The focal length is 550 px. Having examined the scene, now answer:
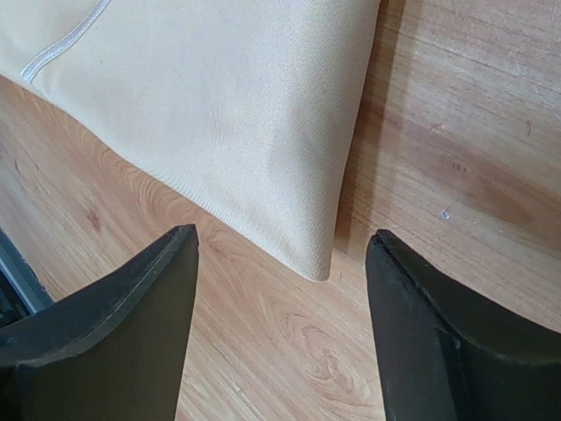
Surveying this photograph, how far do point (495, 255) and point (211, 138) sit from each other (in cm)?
12.6

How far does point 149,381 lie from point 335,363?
131 mm

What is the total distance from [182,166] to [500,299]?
15.0 cm

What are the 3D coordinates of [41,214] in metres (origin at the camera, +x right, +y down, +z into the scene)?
(-0.182, 0.003, 0.417)

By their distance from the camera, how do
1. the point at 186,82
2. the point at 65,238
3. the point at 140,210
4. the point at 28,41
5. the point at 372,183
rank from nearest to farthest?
the point at 372,183, the point at 186,82, the point at 140,210, the point at 28,41, the point at 65,238

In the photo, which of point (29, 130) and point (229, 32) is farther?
point (29, 130)

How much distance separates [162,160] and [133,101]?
0.133ft

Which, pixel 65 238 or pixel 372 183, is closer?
pixel 372 183

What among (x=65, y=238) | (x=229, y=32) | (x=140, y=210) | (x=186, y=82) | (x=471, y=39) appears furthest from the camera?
(x=65, y=238)

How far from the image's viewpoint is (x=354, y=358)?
212mm

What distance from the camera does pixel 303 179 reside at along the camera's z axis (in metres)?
0.190

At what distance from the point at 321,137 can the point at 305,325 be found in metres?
0.085

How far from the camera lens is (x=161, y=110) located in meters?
0.264

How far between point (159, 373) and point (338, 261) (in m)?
0.108

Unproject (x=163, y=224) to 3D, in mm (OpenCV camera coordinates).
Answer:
(-62, 7, 290)

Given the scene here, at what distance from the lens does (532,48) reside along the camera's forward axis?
0.136 meters

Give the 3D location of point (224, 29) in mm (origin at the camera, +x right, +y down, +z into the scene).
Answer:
(-23, -73, 217)

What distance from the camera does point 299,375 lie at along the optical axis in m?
0.238

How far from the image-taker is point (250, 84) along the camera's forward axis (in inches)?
8.29

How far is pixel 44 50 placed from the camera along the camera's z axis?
0.344 m

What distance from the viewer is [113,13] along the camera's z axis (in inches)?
10.85

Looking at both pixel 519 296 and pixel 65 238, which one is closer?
pixel 519 296

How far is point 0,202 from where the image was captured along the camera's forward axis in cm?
48.8
